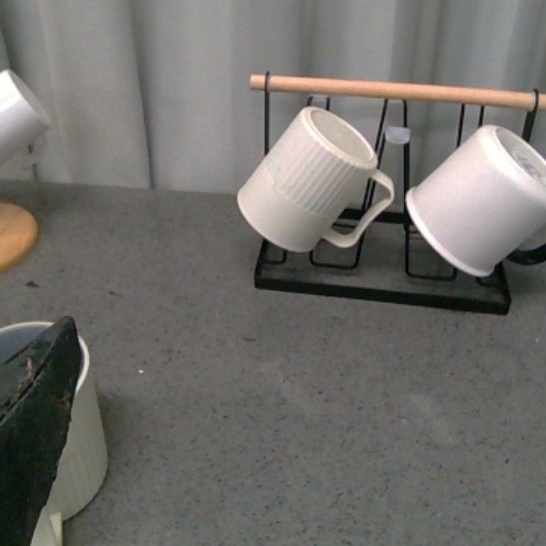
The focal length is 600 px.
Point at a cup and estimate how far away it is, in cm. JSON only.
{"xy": [319, 164], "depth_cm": 45.7}
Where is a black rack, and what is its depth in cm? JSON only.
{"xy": [390, 266], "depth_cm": 56.4}
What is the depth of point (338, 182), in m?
0.464
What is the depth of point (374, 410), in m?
0.428
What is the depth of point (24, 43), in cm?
63.4
